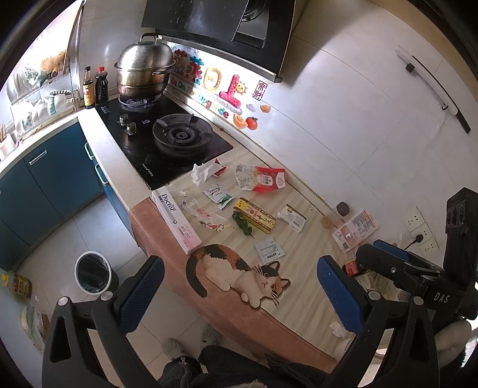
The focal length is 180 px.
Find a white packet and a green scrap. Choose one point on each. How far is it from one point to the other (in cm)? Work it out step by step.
White packet: at (269, 250), depth ≈ 52.5 cm
Green scrap: at (243, 224), depth ≈ 53.7 cm
Offset in the image plane ≈ 11.2 cm
Depth offset = 53.7 - 52.5 = 1.2 cm
Straight-line distance = √(offset in the image plane² + depth offset²) = √(11.2² + 1.2²) = 11.3 cm
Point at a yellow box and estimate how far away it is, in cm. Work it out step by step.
Pixel: (256, 215)
Edges: (235, 203), (273, 227)
Size in the image = √((273 - 235)² + (227 - 203)²) = 45 px
Actual size ≈ 13.8 cm
Depth = focal length × actual size / size in the image = 180 × 13.8 / 45 = 55.2 cm
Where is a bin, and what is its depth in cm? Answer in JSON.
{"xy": [92, 273], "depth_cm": 74.2}
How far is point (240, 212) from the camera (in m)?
0.553
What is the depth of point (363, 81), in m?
0.352
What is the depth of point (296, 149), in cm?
63.6
